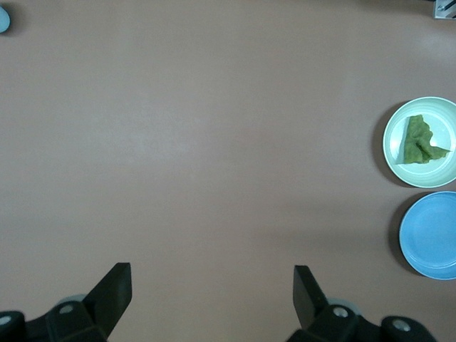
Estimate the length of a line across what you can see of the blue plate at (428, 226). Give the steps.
Actual size ≈ 18.2 cm
Opposite edges: (427, 195), (427, 276)
Size in pixels = 276 - 195 = 81 px
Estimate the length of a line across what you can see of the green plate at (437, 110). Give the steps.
Actual size ≈ 19.6 cm
Opposite edges: (419, 98), (419, 187)
Size in pixels = 187 - 98 = 89 px
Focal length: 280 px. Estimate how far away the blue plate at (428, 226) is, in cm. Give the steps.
Distance = focal length · actual size / size in pixels = 280 · 18.2 / 81 = 62.9 cm
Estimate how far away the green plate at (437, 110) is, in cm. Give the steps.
Distance = focal length · actual size / size in pixels = 280 · 19.6 / 89 = 61.7 cm
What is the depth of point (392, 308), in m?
0.634
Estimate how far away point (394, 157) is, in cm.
61.8
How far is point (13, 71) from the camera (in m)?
0.627
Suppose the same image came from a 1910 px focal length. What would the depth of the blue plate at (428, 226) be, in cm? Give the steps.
Distance = focal length · actual size / size in pixels = 1910 · 18.2 / 81 = 429.2 cm
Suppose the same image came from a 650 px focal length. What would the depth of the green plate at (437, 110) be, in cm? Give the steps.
Distance = focal length · actual size / size in pixels = 650 · 19.6 / 89 = 143.1 cm
